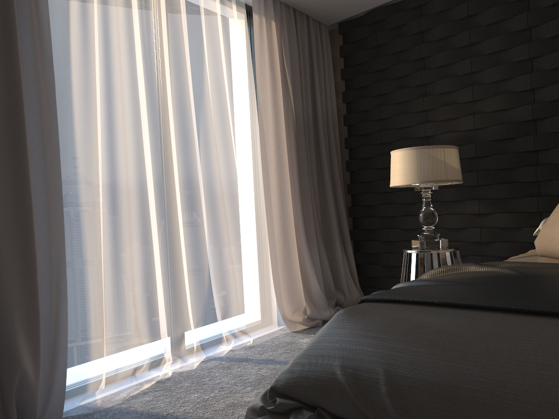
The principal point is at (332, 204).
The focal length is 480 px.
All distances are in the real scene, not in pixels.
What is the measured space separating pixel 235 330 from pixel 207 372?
1.49ft

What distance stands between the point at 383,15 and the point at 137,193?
7.96 feet

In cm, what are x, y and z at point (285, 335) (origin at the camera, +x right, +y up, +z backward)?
(-34, -94, -344)

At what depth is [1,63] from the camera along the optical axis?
1.99 meters

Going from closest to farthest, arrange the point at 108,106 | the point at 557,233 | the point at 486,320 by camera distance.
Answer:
the point at 486,320 → the point at 557,233 → the point at 108,106

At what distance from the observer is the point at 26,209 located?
1.98 metres

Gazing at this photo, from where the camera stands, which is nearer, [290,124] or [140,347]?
[140,347]

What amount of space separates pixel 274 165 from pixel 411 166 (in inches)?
43.7

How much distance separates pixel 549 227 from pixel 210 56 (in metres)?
2.28

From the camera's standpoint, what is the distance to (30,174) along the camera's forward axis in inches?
79.0

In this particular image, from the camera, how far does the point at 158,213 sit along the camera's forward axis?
2751 mm

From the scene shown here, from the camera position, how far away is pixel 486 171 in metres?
3.32

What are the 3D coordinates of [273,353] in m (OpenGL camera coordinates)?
(-0.37, -0.94, -3.01)

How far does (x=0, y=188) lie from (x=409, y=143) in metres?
2.67

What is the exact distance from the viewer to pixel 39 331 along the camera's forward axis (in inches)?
77.0

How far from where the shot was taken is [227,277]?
311 centimetres

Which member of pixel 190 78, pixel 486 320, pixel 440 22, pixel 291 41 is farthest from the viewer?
pixel 291 41

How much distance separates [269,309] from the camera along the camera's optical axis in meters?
3.49

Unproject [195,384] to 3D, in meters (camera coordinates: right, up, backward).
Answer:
(-0.73, -0.95, -2.55)

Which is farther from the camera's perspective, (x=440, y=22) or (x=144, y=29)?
(x=440, y=22)

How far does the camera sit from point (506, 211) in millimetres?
3267

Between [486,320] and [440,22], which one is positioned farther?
[440,22]

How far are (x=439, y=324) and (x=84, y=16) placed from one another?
2248mm
